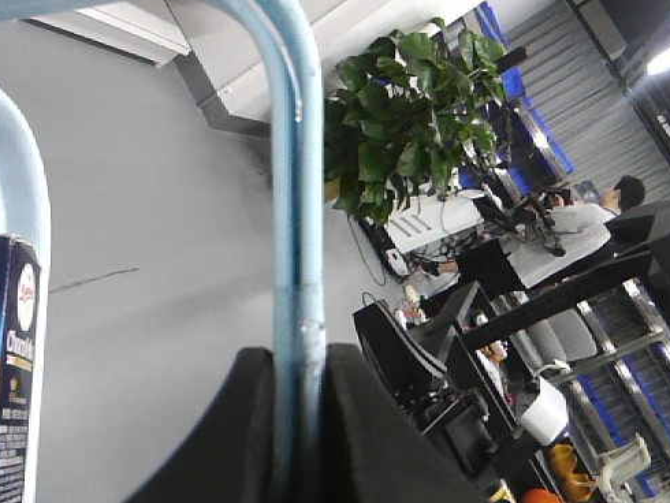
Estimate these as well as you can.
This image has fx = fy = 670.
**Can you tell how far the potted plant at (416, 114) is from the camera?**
The camera is 3.14 m from the potted plant at (416, 114).

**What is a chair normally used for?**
A chair is normally used for sitting on.

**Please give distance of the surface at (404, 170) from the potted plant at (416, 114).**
It's about 0.31 m.

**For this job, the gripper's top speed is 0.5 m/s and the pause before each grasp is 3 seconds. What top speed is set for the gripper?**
The gripper's top speed is set to 0.5 m/s.

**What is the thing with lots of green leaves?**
It is a leafy plant.

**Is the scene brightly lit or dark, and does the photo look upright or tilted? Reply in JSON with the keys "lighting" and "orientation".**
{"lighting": "brightly lit", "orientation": "tilted"}

